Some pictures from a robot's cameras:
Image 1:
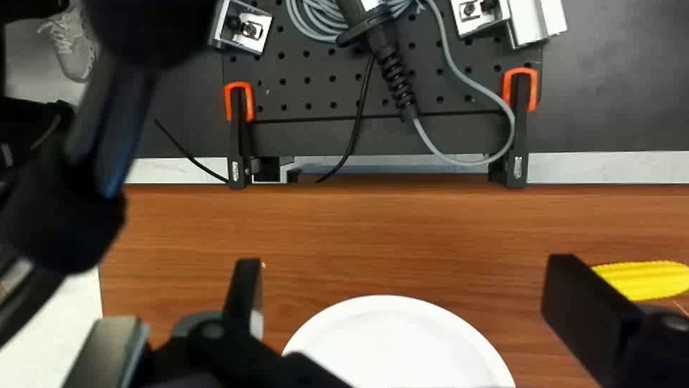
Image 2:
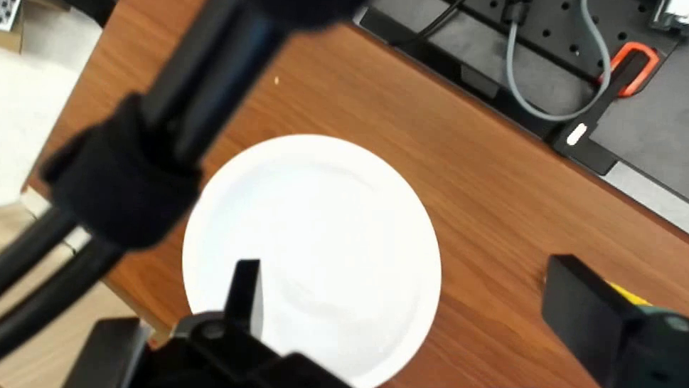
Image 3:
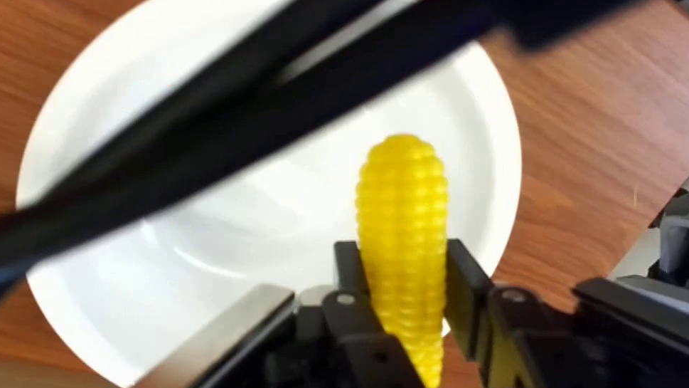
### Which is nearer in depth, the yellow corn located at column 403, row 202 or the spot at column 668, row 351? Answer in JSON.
{"estimate": "spot at column 668, row 351"}

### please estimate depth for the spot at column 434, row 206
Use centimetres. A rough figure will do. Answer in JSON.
{"estimate_cm": 15}

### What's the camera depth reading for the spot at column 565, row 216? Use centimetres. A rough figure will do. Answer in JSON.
{"estimate_cm": 36}

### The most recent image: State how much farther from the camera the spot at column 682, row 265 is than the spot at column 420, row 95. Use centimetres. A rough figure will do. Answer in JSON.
{"estimate_cm": 66}

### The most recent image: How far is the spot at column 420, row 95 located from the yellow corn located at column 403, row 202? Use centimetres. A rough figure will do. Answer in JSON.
{"estimate_cm": 9}

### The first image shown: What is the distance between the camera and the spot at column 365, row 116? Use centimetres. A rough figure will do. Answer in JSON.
{"estimate_cm": 54}

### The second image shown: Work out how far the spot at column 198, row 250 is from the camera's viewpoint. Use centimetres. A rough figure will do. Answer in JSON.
{"estimate_cm": 43}

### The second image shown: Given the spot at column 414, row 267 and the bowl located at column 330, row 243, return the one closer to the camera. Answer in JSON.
{"estimate": "spot at column 414, row 267"}

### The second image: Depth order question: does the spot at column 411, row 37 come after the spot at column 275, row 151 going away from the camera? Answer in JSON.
{"estimate": true}

